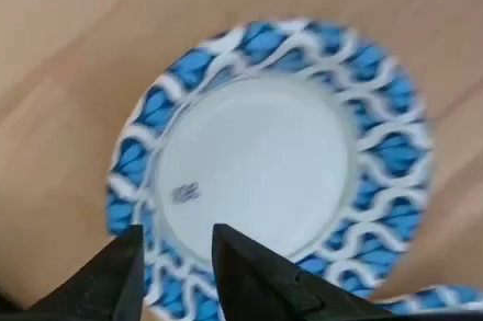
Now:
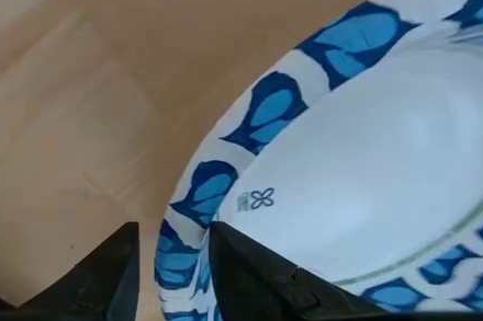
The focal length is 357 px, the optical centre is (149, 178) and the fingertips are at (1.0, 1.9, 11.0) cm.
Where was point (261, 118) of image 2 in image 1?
[150, 109]
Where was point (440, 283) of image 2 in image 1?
[337, 249]
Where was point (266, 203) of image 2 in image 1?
[194, 195]
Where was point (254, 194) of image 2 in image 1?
[183, 188]
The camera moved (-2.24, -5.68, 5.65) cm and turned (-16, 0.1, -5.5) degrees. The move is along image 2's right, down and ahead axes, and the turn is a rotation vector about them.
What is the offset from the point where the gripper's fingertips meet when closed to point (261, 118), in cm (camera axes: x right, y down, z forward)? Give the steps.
Same point in image 1: (150, 109)
Lens distortion: small
With the camera's turn undone = (150, 109) rotated by (16, -0.1, 5.5) degrees = (162, -3)
Shift in y = -3 - 118 = -121 px
Pixels from centre = -3 - 178 = -181 px
Depth = (focal length * move down - pixels from centre * move ahead) / shift = (357 * (-5.68) - (-181) * 5.65) / (-121) = (-2027.76 - (-1022.65)) / (-121) = -1005.11 / (-121) = 8.3 cm
Right of the camera = (x - centre x) * depth / focal length = (261 - 149) * 8.3 / 357 = 2.6 cm
Down from the camera = (y - centre y) * depth / focal length = (118 - 178) * 8.3 / 357 = -1.4 cm
From the fingertips = (right, down, depth) - fingertips = (2.6, -1.4, 8.3) - (1.0, 1.9, 11.0) = (1.6, -3.3, -2.7) cm
Between the fingers? no
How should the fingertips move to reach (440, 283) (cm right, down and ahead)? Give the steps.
Same point in image 1: (337, 249)
Lens distortion: small
With the camera's turn undone = (337, 249) rotated by (16, -0.1, 5.5) degrees = (329, 166)
Shift in y = 166 - 283 = -117 px
Pixels from centre = 166 - 178 = -12 px
Depth = (focal length * move down - pixels from centre * move ahead) / shift = (357 * (-5.68) - (-12) * 5.65) / (-117) = (-2027.76 - (-67.8)) / (-117) = -1959.96 / (-117) = 16.8 cm
Right of the camera ~ 13.9 cm
Down from the camera ~ 5.0 cm
From the fingertips = (right, down, depth) - fingertips = (13.9, 5.0, 16.8) - (1.0, 1.9, 11.0) = (12.9, 3.1, 5.8) cm
Between the fingers? no
